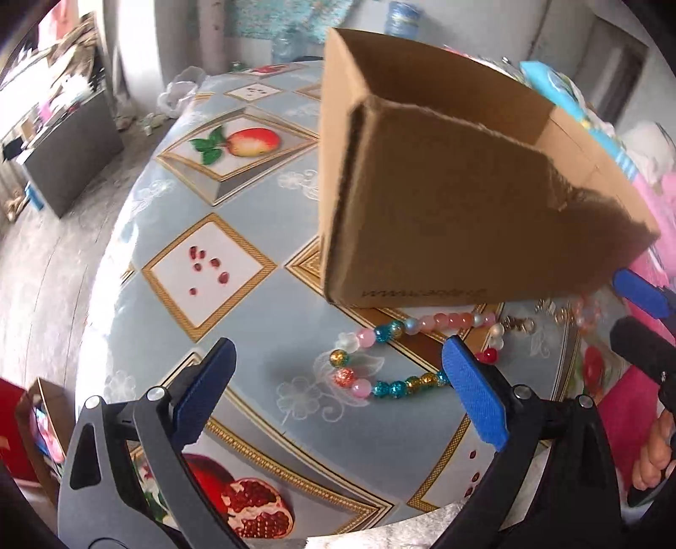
what depth is the spot at (361, 341) at
Answer in inches.
Answer:
5.3
Kindly provide the distance between the spot at (364, 224) and the spot at (468, 384). Answer in inches.
Answer:
2.8
In the actual world, the spot at (389, 443) is how far from the spot at (361, 341) in inches?
Answer:
2.3
If I'm looking through this camera, how far away is the spot at (239, 74) in inches?
Answer:
13.2
Give me the depth of the spot at (389, 443). Answer in inches.
Answer:
4.3
What is the depth value of the spot at (468, 384) in inches?
Answer:
3.2
please estimate depth for the spot at (282, 317)
Answer in inches.
Answer:
5.4
What is the direct line distance between the spot at (282, 317) and the spot at (239, 74) in inches?
Answer:
17.4
